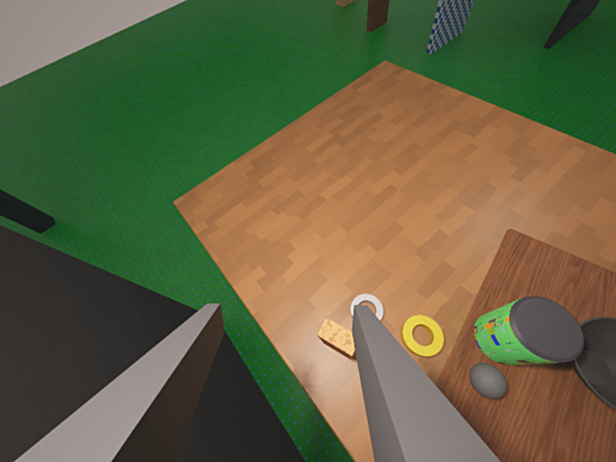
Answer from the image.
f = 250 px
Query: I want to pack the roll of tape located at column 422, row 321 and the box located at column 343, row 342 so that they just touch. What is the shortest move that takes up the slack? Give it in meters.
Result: approximately 0.07 m
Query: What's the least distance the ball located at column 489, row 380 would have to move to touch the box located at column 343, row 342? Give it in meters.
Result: approximately 0.16 m
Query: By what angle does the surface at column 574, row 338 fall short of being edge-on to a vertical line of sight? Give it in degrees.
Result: approximately 90°
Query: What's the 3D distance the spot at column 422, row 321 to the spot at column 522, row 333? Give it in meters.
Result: approximately 0.13 m
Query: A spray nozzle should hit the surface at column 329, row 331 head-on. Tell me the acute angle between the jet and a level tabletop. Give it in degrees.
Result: approximately 90°
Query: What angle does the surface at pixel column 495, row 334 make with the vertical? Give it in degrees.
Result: approximately 0°
